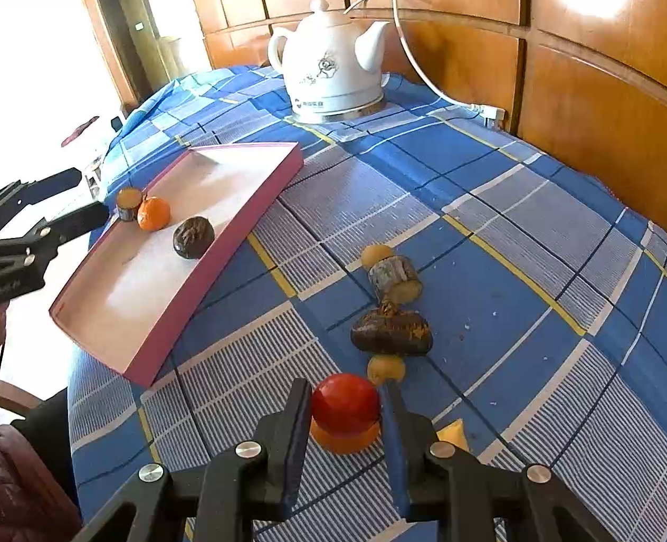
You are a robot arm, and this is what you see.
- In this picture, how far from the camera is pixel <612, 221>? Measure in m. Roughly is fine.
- 0.25 metres.
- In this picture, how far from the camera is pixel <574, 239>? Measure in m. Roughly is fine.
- 0.25 metres.
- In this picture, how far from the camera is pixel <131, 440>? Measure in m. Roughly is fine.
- 0.19 metres.
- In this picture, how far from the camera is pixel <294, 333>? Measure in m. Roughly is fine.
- 0.23 metres.
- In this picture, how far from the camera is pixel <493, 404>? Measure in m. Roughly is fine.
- 0.18 metres.
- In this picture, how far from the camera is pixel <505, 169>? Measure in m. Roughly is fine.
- 0.33 metres.
